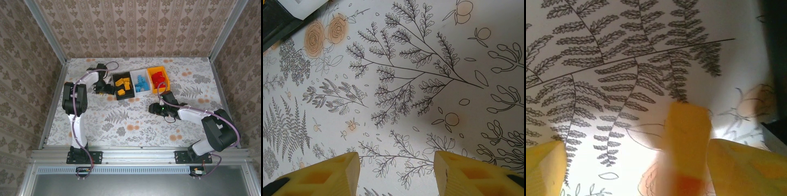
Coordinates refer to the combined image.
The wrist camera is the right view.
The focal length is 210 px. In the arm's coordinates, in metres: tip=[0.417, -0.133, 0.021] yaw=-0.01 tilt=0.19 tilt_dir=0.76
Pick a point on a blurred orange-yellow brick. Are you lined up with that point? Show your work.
Blurred orange-yellow brick: pixel (687, 128)
Spot straight below the gripper: (635, 144)
Offset right in the image: about 0.022 m
Offset up in the image: about 0.011 m
Image right, in the arm's axes = (cos(yaw), sin(yaw)) = (cos(-0.01), sin(-0.01)) = (1.000, -0.010)
Image up, in the arm's axes = (-sin(yaw), cos(yaw)) = (0.010, 1.000)
Move = offset right * image right + offset up * image up = 0.022 * (1.000, -0.010) + 0.011 * (0.010, 1.000) = (0.022, 0.011) m
Target = tip + move = (0.417, -0.133) + (0.022, 0.011) = (0.439, -0.122) m
Distance to move = sqrt(0.022^2 + 0.011^2) = 0.025 m
Lined up (within 0.02 m)? 0.025 >= 0.02, so no
